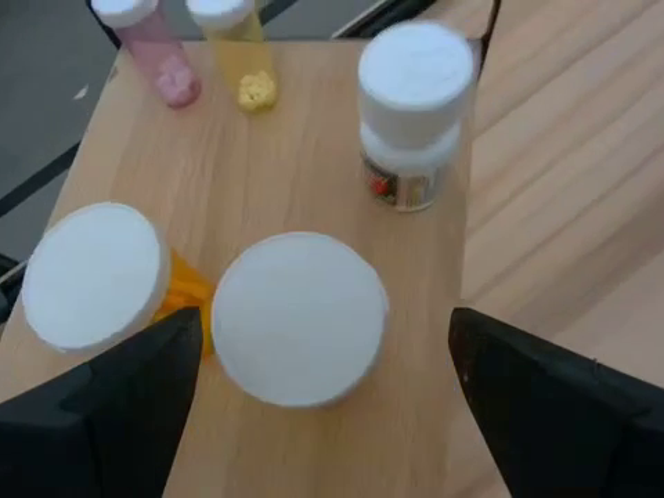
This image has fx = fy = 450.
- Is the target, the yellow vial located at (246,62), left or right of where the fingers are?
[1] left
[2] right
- 1
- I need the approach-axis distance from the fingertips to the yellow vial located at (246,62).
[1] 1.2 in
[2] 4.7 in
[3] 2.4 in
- 2
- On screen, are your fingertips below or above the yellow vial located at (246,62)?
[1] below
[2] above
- 1
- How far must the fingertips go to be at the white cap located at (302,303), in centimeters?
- 1.0 cm
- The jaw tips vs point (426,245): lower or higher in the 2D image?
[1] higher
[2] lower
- 2
